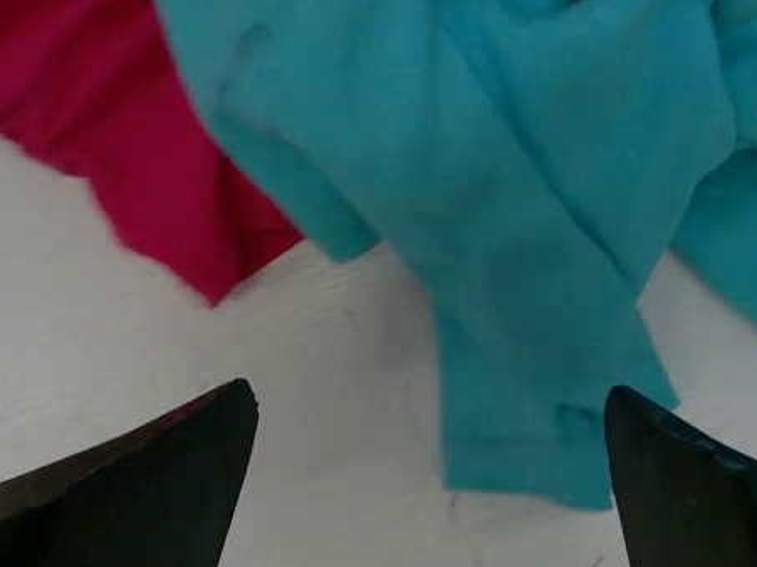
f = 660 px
Question: Left or right of the claw is the turquoise cloth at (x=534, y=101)?
Answer: From what I can see, right.

Question: From the fingertips, how far forward (along the gripper axis) is the turquoise cloth (centimetres)?
Answer: Still 7.6 cm.

